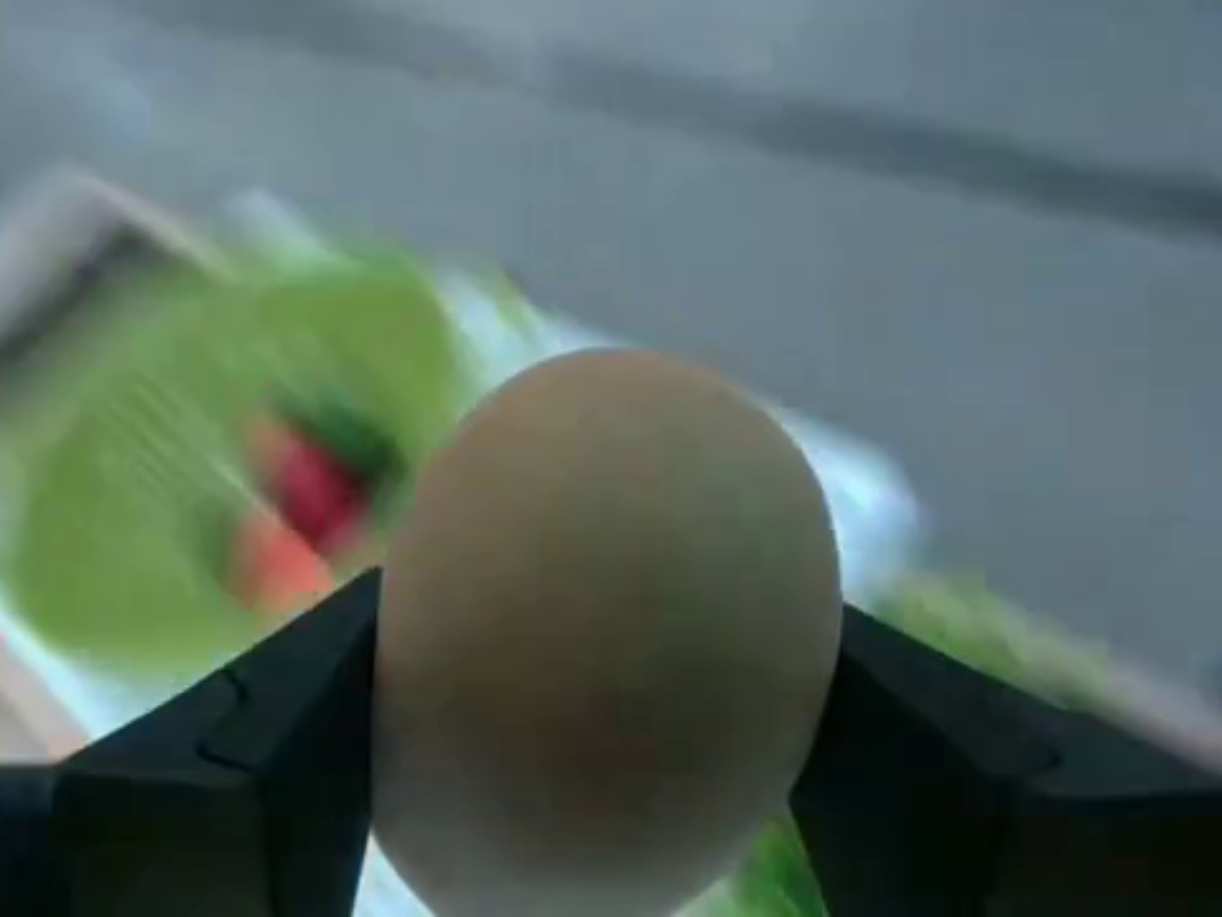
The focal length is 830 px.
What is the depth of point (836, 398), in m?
1.37
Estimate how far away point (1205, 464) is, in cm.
117.1
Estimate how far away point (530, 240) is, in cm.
177.3
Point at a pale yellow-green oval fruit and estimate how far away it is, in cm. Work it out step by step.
Pixel: (612, 610)
Edges: (380, 634), (838, 634)
Size in the image = 838 - 380 = 458 px
Real size ≈ 4.5 cm
Depth = focal length · real size / size in the image = 830 · 4.5 / 458 = 8.2 cm
